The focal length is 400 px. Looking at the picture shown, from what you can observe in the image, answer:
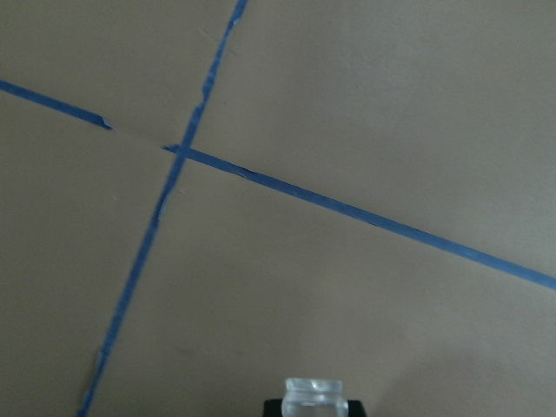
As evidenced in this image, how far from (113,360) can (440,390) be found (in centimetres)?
29.4

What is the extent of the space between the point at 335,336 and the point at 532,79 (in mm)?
301

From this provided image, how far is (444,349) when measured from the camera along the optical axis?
354mm

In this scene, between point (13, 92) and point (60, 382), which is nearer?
point (60, 382)

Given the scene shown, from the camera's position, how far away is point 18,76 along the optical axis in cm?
40.1

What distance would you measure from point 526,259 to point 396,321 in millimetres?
129

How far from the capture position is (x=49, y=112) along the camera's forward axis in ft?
1.296

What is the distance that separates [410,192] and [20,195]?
1.218 ft

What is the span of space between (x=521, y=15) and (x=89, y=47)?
0.422 m

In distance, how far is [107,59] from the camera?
398mm

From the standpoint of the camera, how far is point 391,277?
0.363 m

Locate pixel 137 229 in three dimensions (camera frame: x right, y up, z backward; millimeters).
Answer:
(-133, -21, -378)

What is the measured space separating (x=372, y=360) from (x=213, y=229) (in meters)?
0.185

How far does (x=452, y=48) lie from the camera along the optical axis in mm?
382

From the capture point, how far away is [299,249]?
36.9 centimetres

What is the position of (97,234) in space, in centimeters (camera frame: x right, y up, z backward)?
(-17.1, -2.5, -38.0)

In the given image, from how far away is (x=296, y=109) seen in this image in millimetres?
383

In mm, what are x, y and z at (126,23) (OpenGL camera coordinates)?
(-153, 183, -401)

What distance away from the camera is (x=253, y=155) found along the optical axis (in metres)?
0.380

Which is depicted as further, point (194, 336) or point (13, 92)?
point (13, 92)
